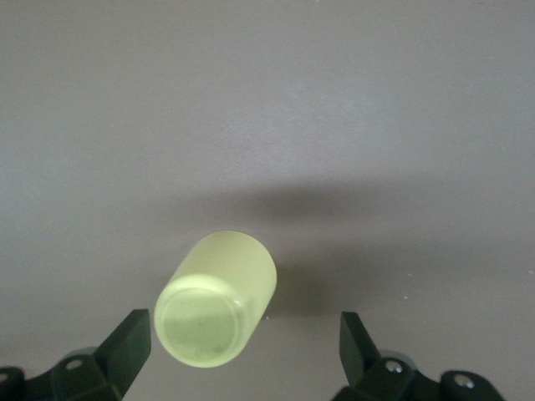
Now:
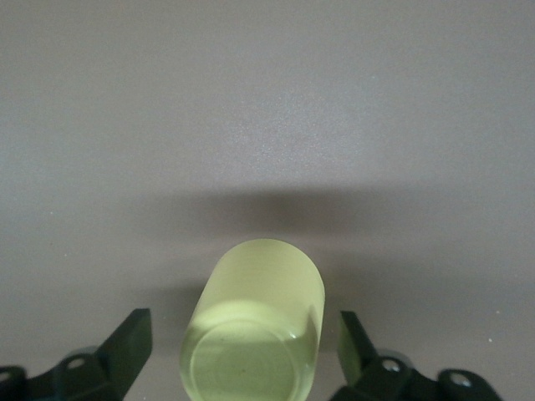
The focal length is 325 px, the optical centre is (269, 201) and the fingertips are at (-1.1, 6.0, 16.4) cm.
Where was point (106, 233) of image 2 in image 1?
[99, 233]
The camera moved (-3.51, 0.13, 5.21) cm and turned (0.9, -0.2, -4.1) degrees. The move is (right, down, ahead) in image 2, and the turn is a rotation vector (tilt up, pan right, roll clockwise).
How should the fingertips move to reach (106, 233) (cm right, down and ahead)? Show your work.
Same point in image 1: (99, 233)
Lens distortion: small, but the parallax is too slight for a reliable depth
Estimated depth ~ 21.6 cm
Right of the camera = (x - centre x) * depth / focal length = (106 - 269) * 21.6 / 325 = -10.8 cm
Down from the camera = (y - centre y) * depth / focal length = (233 - 201) * 21.6 / 325 = 2.1 cm
From the fingertips = (right, down, depth) - fingertips = (-10.8, 2.1, 21.6) - (-1.1, 6.0, 16.4) = (-9.7, -3.9, 5.2) cm
Between the fingers? no
